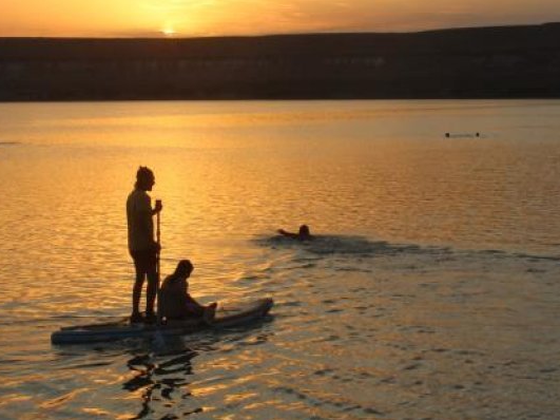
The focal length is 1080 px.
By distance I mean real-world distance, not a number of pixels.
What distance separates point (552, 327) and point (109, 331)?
23.1 ft

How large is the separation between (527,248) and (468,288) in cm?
584

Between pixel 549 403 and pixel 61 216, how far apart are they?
903 inches

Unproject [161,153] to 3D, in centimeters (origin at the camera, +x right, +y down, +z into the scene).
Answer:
(-788, -376, 7137)

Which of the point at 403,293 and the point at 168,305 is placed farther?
the point at 403,293

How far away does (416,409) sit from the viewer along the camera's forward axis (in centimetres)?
1300

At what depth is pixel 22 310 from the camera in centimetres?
1849

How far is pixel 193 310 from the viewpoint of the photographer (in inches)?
672

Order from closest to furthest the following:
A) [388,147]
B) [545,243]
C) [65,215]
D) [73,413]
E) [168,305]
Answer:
1. [73,413]
2. [168,305]
3. [545,243]
4. [65,215]
5. [388,147]

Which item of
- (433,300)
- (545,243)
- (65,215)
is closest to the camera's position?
(433,300)

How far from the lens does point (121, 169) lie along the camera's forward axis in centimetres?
5724

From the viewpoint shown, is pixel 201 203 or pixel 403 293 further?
pixel 201 203

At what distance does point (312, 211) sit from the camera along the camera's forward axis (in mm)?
35450

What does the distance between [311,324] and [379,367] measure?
294 centimetres

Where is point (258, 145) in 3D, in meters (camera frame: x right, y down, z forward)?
(-1.57, -4.76, 79.04)

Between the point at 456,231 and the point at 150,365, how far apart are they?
1612 centimetres

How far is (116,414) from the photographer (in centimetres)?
1282

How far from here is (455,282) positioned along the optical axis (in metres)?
21.8

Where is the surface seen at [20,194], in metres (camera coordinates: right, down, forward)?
(-10.23, -0.60, 41.90)

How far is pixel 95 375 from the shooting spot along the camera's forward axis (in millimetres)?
14467

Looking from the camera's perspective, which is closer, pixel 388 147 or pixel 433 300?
pixel 433 300

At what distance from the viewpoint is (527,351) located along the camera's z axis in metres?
15.9

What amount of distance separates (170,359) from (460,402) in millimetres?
4371
